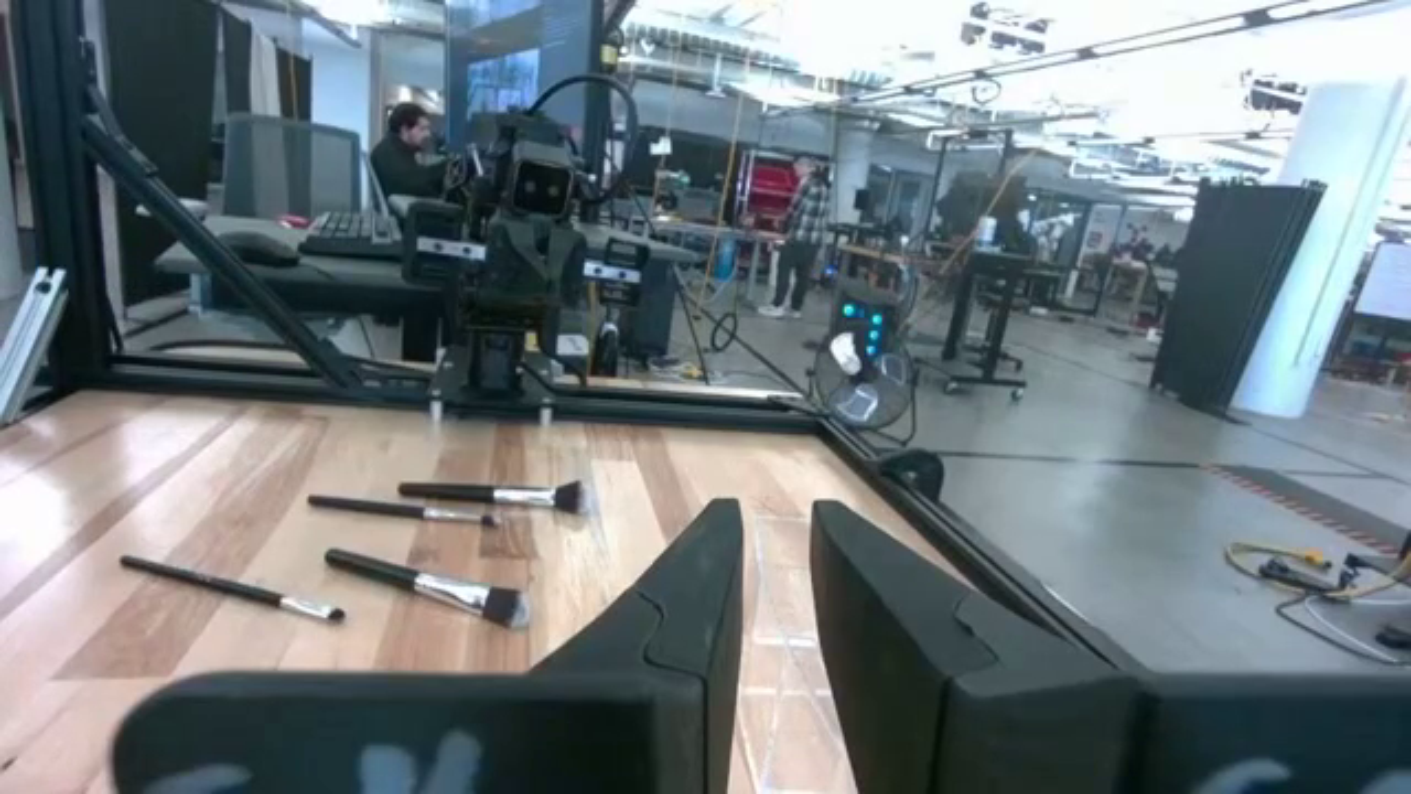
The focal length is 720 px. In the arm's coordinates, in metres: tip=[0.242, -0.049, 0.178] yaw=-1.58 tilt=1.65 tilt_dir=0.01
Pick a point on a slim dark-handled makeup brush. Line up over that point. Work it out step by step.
Slim dark-handled makeup brush: at (497, 603)
Spot straight below the gripper: below the picture
Offset right in the picture: about -0.095 m
Offset up in the picture: about 0.265 m
Picture right, in the arm's axes = (cos(yaw), sin(yaw)) = (cos(-1.58), sin(-1.58)) = (-0.009, -1.000)
Picture up, in the arm's axes = (-sin(yaw), cos(yaw)) = (1.000, -0.009)
Move = offset right * picture right + offset up * picture up = -0.095 * (-0.009, -1.000) + 0.265 * (1.000, -0.009) = (0.266, 0.093) m
New position = tip + move = (0.242, -0.049) + (0.266, 0.093) = (0.508, 0.044) m
Distance to move = sqrt(0.266^2 + 0.093^2) = 0.282 m
Lined up to begin with (within 0.02 m)? 0.282 >= 0.02, so no
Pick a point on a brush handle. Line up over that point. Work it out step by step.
Brush handle: at (384, 572)
Spot straight below the gripper: below the picture
Offset right in the picture: about -0.168 m
Offset up in the picture: about 0.284 m
Picture right, in the arm's axes = (cos(yaw), sin(yaw)) = (cos(-1.58), sin(-1.58)) = (-0.009, -1.000)
Picture up, in the arm's axes = (-sin(yaw), cos(yaw)) = (1.000, -0.009)
Move = offset right * picture right + offset up * picture up = -0.168 * (-0.009, -1.000) + 0.284 * (1.000, -0.009) = (0.286, 0.165) m
New position = tip + move = (0.242, -0.049) + (0.286, 0.165) = (0.528, 0.116) m
Distance to move = sqrt(0.286^2 + 0.165^2) = 0.330 m
Lined up to begin with (within 0.02 m)? 0.330 >= 0.02, so no
